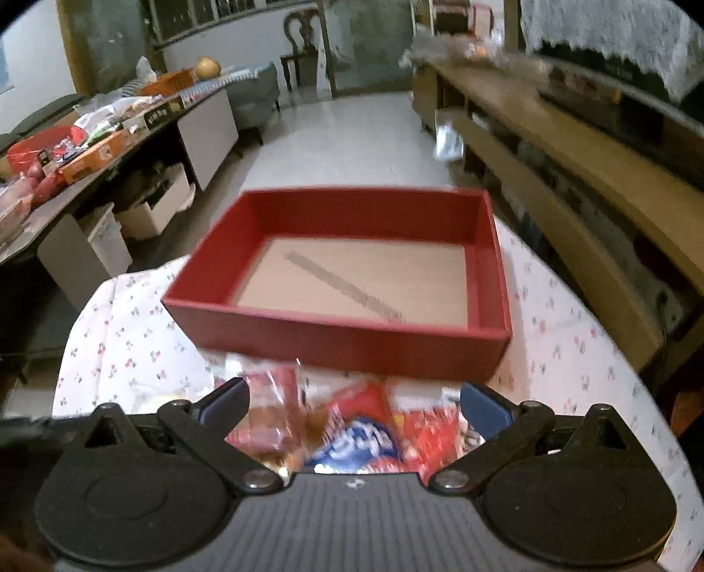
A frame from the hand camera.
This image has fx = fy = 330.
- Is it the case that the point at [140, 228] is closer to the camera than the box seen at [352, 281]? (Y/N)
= N
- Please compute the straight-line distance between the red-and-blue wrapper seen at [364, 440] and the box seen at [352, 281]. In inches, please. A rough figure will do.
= 8
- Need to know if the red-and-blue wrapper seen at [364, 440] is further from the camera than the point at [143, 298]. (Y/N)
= N
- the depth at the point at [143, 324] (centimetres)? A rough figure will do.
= 34
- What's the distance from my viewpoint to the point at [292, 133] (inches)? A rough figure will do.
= 64
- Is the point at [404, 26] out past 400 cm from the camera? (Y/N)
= N
